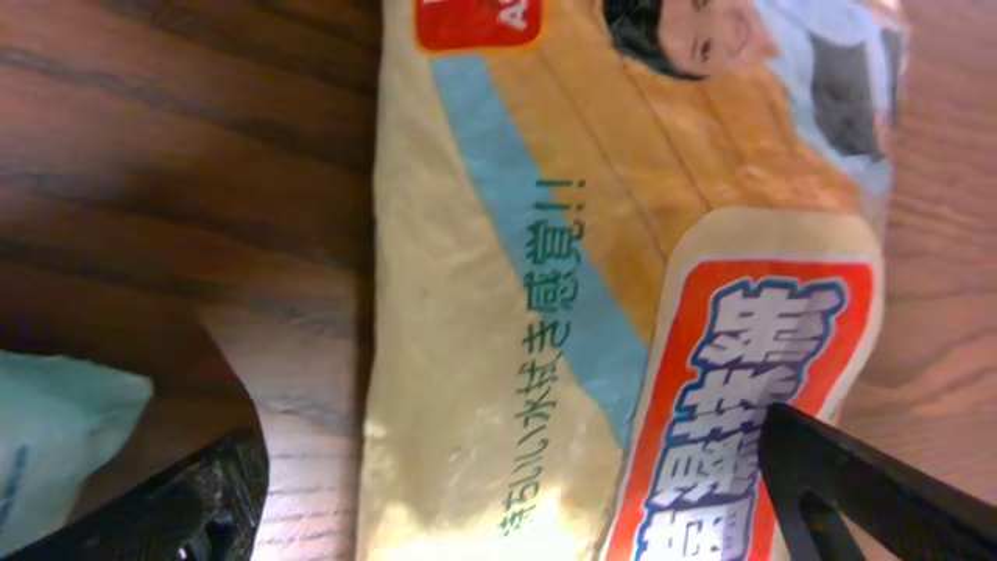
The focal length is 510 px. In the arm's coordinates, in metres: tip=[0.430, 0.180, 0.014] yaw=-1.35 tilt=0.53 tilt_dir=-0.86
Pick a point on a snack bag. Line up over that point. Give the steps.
Snack bag: pixel (634, 170)
Spot straight below the gripper: (492, 464)
Offset right in the image ≈ 0.010 m
Offset up in the image ≈ 0.053 m
Image right, in the arm's axes = (cos(yaw), sin(yaw)) = (cos(-1.35), sin(-1.35)) = (0.219, -0.976)
Image up, in the arm's axes = (-sin(yaw), cos(yaw)) = (0.976, 0.219)
Move = offset right × image right + offset up × image up = 0.010 × (0.219, -0.976) + 0.053 × (0.976, 0.219) = (0.054, 0.002) m
New position = tip + move = (0.430, 0.180) + (0.054, 0.002) = (0.484, 0.182) m
Distance to move = √(0.054² + 0.002²) = 0.054 m
Lined up before moving (within 0.02 m)? 0.054 ≥ 0.02, so no
